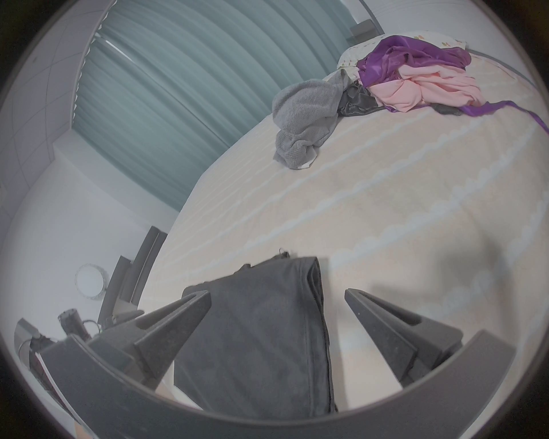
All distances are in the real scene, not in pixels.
**If I drew a straight line from point (x=377, y=111) to point (x=163, y=137), how long would it be? Reply in plain English.**
Straight-line distance, point (x=377, y=111) to point (x=163, y=137): 199.8 centimeters.

**What's the difference between how far point (x=263, y=289) is and how far point (x=179, y=305) is from the camera? Reply in plain English.**
The camera's distance to point (x=263, y=289) is greater than its distance to point (x=179, y=305) by 9.4 centimeters.

**What's the distance from my viewpoint to point (x=377, y=111)? Reply in plain English.**
The z-distance from the camera to point (x=377, y=111) is 22.3 centimeters.

**From where the camera is, is point (x=238, y=339) the more distant one compared to point (x=163, y=137)?**
No.

**How long would a straight line from point (x=286, y=321) to point (x=263, y=289) be? Reply in plain English.**
In the real scene, point (x=286, y=321) and point (x=263, y=289) are separated by 4.5 centimeters, point to point.

**What's the range from the camera to point (x=316, y=193)? Reply in plain English.**
The depth of point (x=316, y=193) is 21.5 centimeters.

**what's the real distance point (x=316, y=193) to point (x=238, y=339)
Reply in plain English.**
From point (x=316, y=193) to point (x=238, y=339) it is 21.8 centimeters.

